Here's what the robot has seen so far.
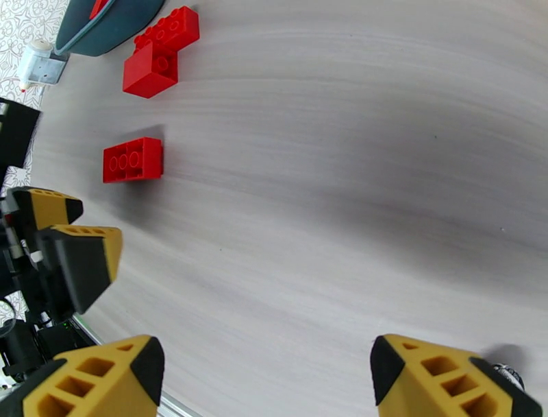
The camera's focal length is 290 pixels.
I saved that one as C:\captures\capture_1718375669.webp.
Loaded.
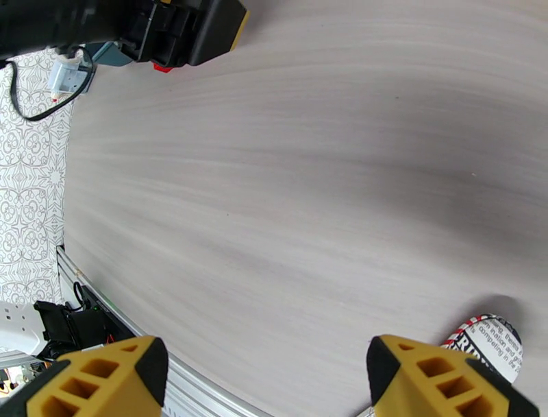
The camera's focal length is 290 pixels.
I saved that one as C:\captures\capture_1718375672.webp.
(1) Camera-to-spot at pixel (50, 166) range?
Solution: Approximately 51.7 cm
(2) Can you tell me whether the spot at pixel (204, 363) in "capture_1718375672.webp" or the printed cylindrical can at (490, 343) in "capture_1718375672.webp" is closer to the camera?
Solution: The printed cylindrical can at (490, 343) in "capture_1718375672.webp"
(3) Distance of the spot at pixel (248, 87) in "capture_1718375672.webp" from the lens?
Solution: Approximately 21.9 cm
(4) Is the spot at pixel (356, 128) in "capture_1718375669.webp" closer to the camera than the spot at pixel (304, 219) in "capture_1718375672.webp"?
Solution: Yes
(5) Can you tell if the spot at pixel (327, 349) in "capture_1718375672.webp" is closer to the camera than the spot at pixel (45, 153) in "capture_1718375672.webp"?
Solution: Yes
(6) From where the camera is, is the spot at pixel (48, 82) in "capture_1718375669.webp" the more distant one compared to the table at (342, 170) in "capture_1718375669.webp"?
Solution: Yes
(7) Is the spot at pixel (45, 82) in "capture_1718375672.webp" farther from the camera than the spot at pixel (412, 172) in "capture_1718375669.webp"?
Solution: Yes
